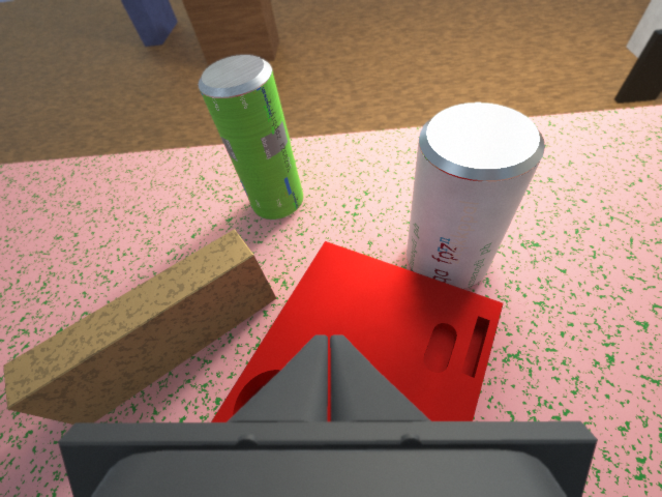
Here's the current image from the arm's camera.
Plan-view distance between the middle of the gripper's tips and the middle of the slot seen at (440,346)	67 mm
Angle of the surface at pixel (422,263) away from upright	0°
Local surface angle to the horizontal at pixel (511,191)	90°
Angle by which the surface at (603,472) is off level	0°
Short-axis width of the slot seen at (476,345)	8 mm
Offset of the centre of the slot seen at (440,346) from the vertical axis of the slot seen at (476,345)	22 mm
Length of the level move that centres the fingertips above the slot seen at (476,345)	88 mm
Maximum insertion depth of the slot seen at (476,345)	14 mm
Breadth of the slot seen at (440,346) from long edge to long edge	15 mm
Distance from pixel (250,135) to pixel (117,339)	161 mm
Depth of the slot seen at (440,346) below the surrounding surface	9 mm
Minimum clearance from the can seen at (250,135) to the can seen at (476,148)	111 mm
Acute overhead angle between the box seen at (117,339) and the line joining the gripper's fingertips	36°
